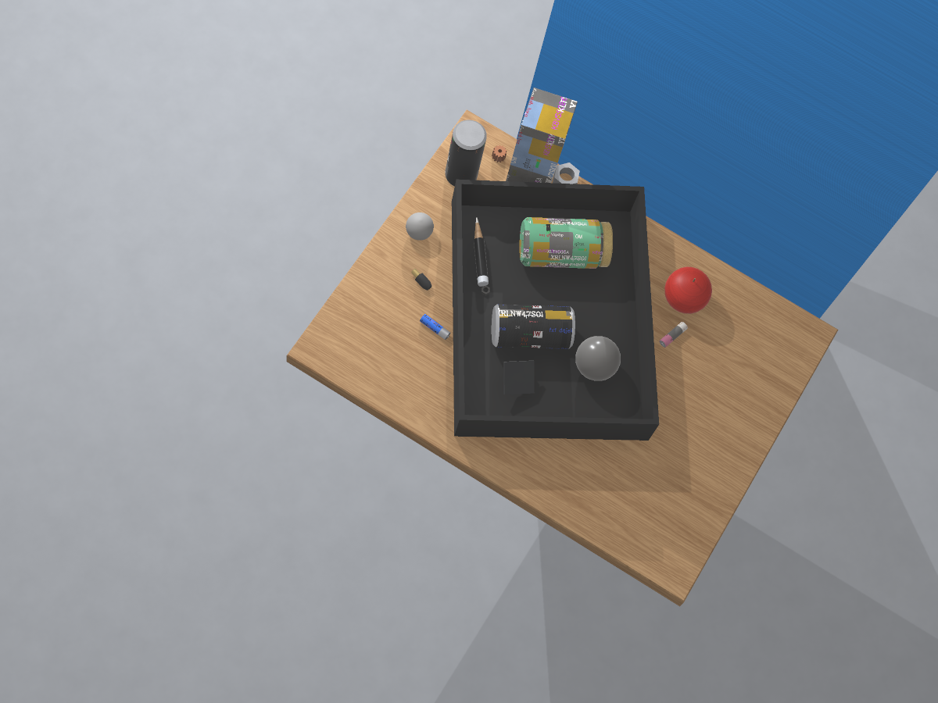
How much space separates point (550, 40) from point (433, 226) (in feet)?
2.04

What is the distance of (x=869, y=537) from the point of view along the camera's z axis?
3.09 metres

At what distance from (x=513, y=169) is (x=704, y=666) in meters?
1.06

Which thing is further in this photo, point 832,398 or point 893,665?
point 832,398

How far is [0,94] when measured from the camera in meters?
3.25

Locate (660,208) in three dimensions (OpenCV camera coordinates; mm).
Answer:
(388, -290, 3198)

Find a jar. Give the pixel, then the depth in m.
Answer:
[565,243], 2.447 m

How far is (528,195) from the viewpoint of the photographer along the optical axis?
8.225 feet

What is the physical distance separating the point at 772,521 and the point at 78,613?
133.2 centimetres

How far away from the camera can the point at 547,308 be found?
2.42 m

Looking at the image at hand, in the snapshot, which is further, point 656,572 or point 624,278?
point 624,278

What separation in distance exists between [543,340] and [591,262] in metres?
0.16

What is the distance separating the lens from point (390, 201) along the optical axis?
3256mm

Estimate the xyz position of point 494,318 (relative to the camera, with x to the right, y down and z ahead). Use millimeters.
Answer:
(39, -51, 2419)

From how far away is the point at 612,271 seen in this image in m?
2.52

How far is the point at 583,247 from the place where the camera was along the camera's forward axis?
245.1 cm

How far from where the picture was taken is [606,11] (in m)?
2.77

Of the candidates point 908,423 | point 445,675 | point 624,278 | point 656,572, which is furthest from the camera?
point 908,423

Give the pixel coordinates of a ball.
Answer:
[598,358]
